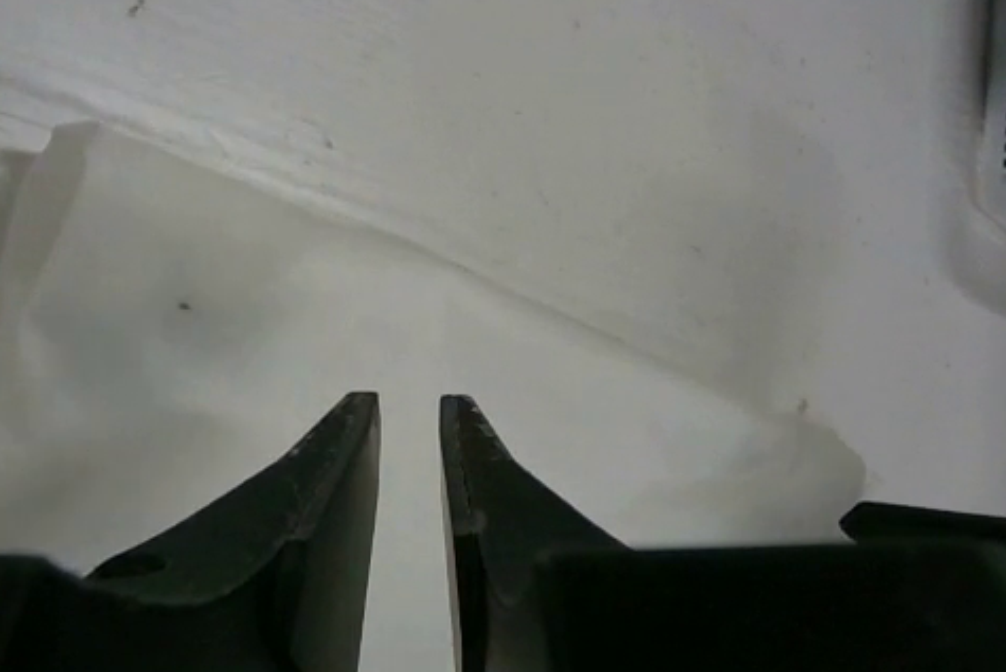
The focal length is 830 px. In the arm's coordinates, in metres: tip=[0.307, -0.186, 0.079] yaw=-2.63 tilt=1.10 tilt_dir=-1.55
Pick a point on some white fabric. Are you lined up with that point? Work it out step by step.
White fabric: at (181, 319)
Spot straight below the gripper: (236, 397)
Gap right in the image ≈ -0.014 m
Gap up in the image ≈ 0.018 m
Image right, in the arm's axes = (cos(yaw), sin(yaw)) = (cos(-2.63), sin(-2.63)) = (-0.872, -0.490)
Image up, in the arm's axes = (-sin(yaw), cos(yaw)) = (0.490, -0.872)
Move = gap right × image right + gap up × image up = -0.014 × (-0.872, -0.490) + 0.018 × (0.490, -0.872) = (0.021, -0.009) m
New position = tip + move = (0.307, -0.186) + (0.021, -0.009) = (0.328, -0.195) m
Distance to move = √(0.021² + (-0.009)²) = 0.023 m
Lined up (within 0.02 m)? 0.023 ≥ 0.02, so no
